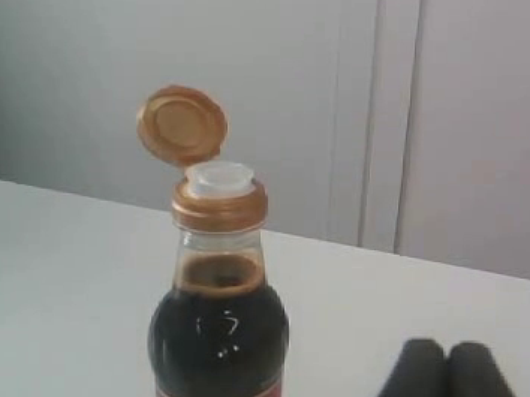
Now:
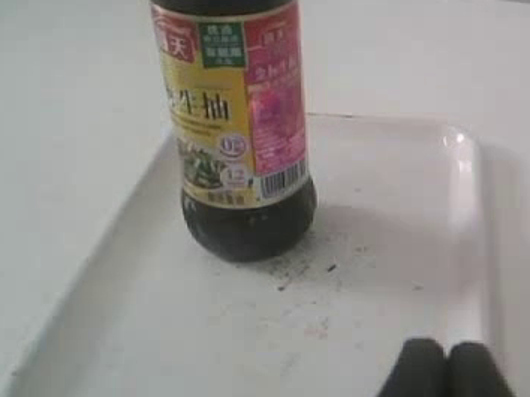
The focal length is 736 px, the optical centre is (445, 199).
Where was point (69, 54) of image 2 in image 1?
[61, 332]
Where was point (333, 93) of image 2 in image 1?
[306, 381]
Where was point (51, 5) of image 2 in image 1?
[48, 270]
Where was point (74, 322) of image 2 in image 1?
out of view
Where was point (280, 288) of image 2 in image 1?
out of view
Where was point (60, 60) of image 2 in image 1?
[52, 340]
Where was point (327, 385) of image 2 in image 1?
out of view
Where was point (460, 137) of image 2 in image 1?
out of view
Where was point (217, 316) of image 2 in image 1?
out of view
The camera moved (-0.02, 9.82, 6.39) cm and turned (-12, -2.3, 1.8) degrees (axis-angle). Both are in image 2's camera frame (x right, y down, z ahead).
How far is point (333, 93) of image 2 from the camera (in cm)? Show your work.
In image 1: (306, 381)
Lens distortion: small
Corrected for the turn = (306, 381) rotated by (12, 2.3, -1.8) degrees = (343, 226)
Parallax in y = 226 − 93 = 133 px
Pixels from centre = 226 − 199 = 27 px
Depth = (focal length × move down − pixels from centre × move ahead) ÷ parallax = (736 × 9.82 − 27 × 6.39) ÷ 133 = (7227.52 − 172.53) ÷ 133 = 7054.99 ÷ 133 = 53.0 cm
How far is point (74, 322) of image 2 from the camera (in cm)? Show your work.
In image 1: out of view, so can't triangulate
Estimated depth ≈ 34.0 cm
